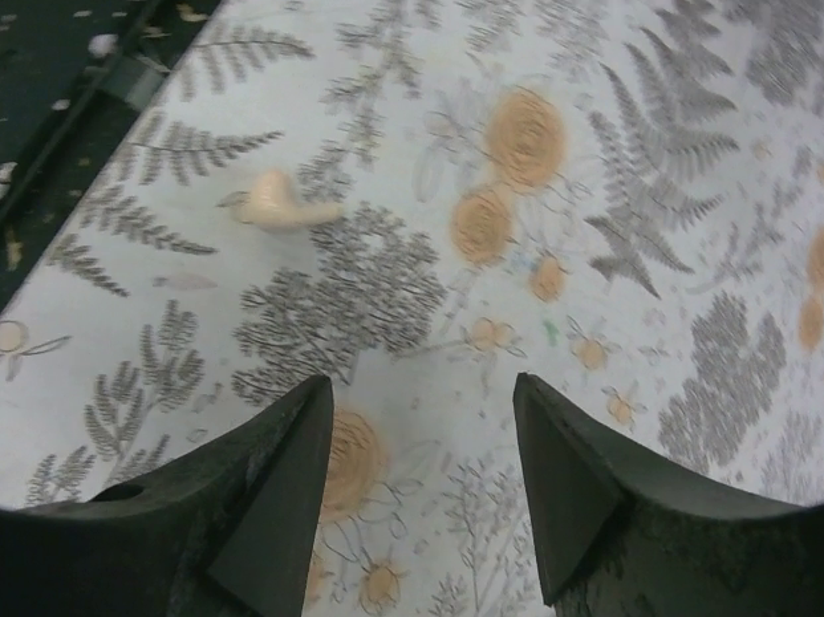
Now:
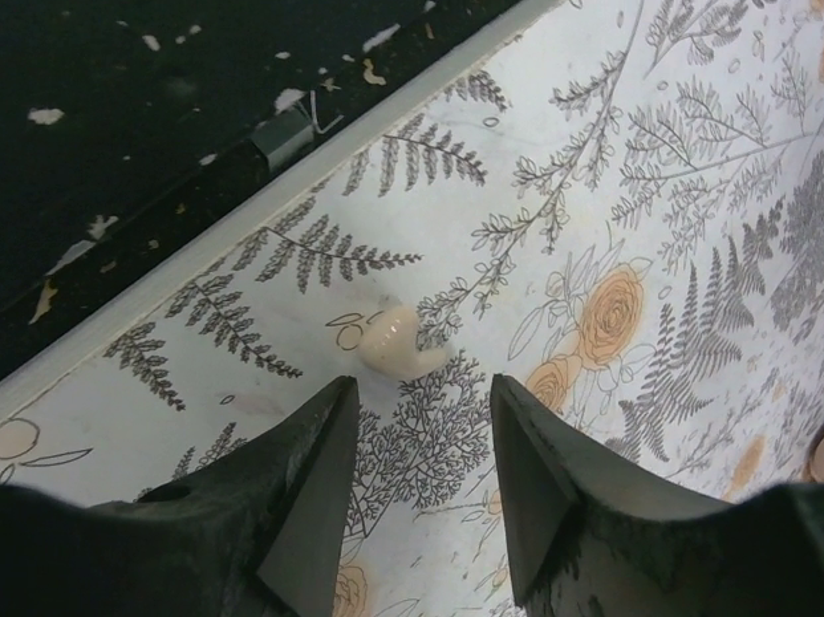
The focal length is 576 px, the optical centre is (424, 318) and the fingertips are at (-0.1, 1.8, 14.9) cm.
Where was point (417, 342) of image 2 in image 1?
[311, 203]
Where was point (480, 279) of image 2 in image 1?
[350, 136]
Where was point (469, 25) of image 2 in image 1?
out of view
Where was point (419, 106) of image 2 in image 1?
[218, 15]
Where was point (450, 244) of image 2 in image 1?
[304, 115]
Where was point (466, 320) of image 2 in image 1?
[356, 175]
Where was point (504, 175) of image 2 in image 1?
[329, 44]
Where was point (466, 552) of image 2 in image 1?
[471, 391]
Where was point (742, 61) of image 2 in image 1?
out of view
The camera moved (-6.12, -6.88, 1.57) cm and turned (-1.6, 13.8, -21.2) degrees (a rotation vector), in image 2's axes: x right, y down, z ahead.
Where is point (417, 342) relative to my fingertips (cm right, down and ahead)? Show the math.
In image 1: (311, 203)
Lens distortion: small
Corrected for the turn = (311, 203) rotated by (1.6, -13.8, 21.2) degrees = (217, 115)
Disparity in y = 115 - 342 = -227 px
Pixels from centre = 115 - 318 = -203 px
Depth = (focal length * move down - pixels from centre * move ahead) / disparity = (576 * (-6.88) - (-203) * 1.57) / (-227) = (-3962.88 - (-318.71)) / (-227) = -3644.17 / (-227) = 16.1 cm
Right of the camera = (x - centre x) * depth / focal length = (417 - 424) * 16.1 / 576 = -0.2 cm
Down from the camera = (y - centre y) * depth / focal length = (342 - 318) * 16.1 / 576 = 0.7 cm
Offset = (right, down, depth) - fingertips = (-0.2, 0.7, 16.1) - (-0.1, 1.8, 14.9) = (-0.1, -1.1, 1.2) cm
Would closing now pinch that exact spot? no
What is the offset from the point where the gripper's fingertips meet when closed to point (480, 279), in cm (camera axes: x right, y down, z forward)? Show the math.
In image 1: (350, 136)
Lens distortion: small
Corrected for the turn = (350, 136) rotated by (1.6, -13.8, 21.2) degrees = (284, 68)
Disparity in y = 68 - 279 = -211 px
Pixels from centre = 68 - 318 = -250 px
Depth = (focal length * move down - pixels from centre * move ahead) / disparity = (576 * (-6.88) - (-250) * 1.57) / (-211) = (-3962.88 - (-392.5)) / (-211) = -3570.38 / (-211) = 16.9 cm
Right of the camera = (x - centre x) * depth / focal length = (480 - 424) * 16.9 / 576 = 1.6 cm
Down from the camera = (y - centre y) * depth / focal length = (279 - 318) * 16.9 / 576 = -1.1 cm
Offset = (right, down, depth) - fingertips = (1.6, -1.1, 16.9) - (-0.1, 1.8, 14.9) = (1.7, -2.9, 2.0) cm
Would closing now pinch that exact spot? no
